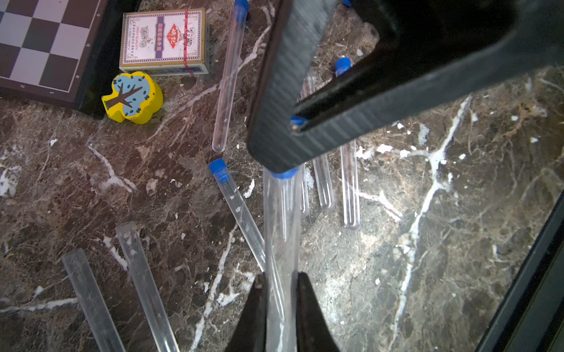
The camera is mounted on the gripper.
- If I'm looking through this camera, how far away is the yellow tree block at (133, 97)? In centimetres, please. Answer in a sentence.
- The camera sees the yellow tree block at (133, 97) at a depth of 20.3 centimetres.
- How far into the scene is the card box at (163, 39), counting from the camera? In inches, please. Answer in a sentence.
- Measured from the camera, the card box at (163, 39) is 8.1 inches away.
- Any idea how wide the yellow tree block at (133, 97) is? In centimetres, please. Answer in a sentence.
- The estimated width of the yellow tree block at (133, 97) is 5.7 centimetres.
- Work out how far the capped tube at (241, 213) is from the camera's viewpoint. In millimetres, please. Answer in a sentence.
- The depth of the capped tube at (241, 213) is 190 millimetres.
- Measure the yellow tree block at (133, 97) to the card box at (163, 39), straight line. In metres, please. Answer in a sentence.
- The 3D distance between the yellow tree block at (133, 97) and the card box at (163, 39) comes to 0.064 metres.
